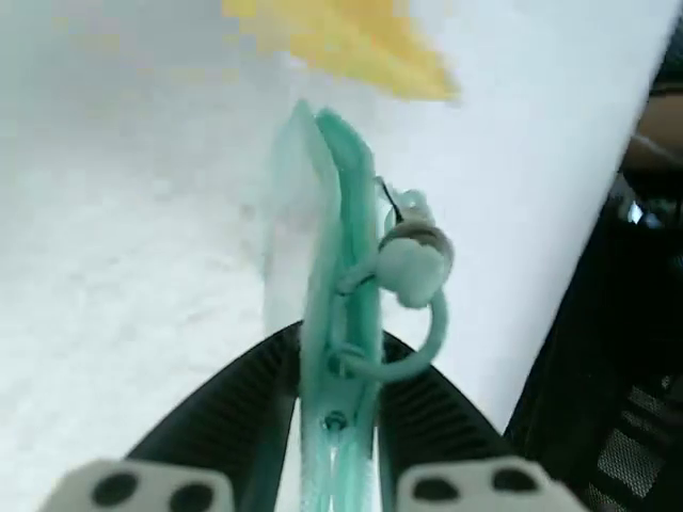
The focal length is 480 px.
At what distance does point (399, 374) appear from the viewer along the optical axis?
109 millimetres

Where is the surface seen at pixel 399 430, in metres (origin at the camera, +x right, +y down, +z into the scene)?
(0.009, 0.034, 0.095)

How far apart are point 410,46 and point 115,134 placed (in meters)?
0.176

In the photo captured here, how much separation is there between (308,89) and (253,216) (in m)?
0.079

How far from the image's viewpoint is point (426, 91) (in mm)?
309

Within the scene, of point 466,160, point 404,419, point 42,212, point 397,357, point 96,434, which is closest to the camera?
point 404,419

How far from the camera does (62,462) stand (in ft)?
0.902

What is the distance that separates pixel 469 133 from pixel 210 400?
0.284 meters

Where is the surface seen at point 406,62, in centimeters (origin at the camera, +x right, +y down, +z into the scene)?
(3.2, -11.9, 29.6)

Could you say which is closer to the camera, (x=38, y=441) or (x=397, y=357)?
(x=397, y=357)

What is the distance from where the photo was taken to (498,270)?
388 millimetres

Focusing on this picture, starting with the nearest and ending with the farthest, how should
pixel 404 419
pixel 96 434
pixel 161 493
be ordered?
pixel 161 493 → pixel 404 419 → pixel 96 434

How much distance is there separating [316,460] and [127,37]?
210mm

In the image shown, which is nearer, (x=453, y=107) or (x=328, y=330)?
(x=328, y=330)

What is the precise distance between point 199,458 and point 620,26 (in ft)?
1.384

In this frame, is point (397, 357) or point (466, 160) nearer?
point (397, 357)

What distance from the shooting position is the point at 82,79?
0.227 meters

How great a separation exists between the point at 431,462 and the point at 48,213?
0.231 m

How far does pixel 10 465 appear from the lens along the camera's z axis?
263mm

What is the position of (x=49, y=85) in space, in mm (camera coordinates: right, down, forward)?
(-141, -79, 223)

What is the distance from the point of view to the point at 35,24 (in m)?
0.210

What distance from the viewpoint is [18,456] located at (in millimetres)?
263

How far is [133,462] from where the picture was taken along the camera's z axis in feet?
0.258
